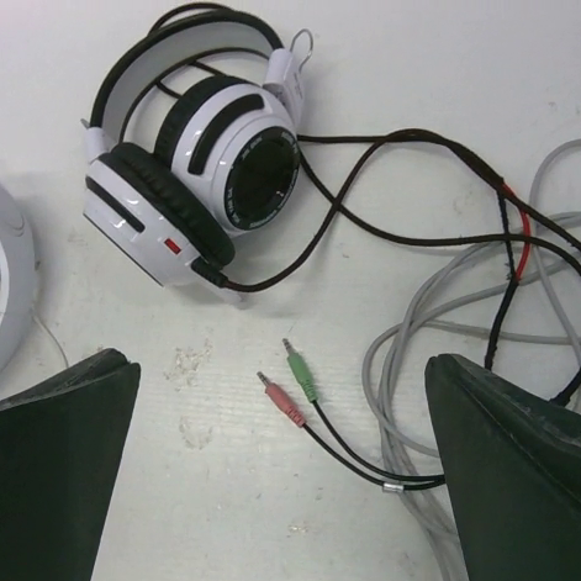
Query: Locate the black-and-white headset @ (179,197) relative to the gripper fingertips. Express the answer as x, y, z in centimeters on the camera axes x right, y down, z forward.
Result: (-5.7, -7.1, 14.4)
